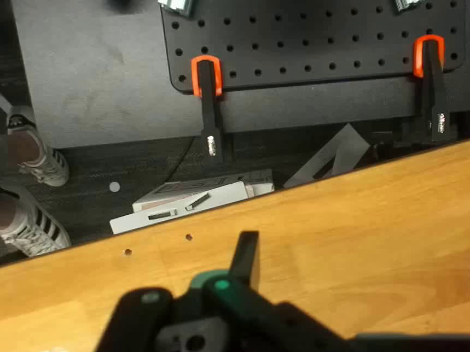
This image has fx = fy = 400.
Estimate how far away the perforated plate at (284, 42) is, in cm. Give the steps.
Real size ≈ 31.4 cm
Edges: (166, 48), (464, 26)
Size in the image = sqrt((464 - 166)^2 + (48 - 26)^2) = 299 px
Depth = focal length * real size / size in the image = 400 * 31.4 / 299 = 42.0 cm
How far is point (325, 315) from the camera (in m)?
0.56
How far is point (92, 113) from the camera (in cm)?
42.5
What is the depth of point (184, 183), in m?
1.20
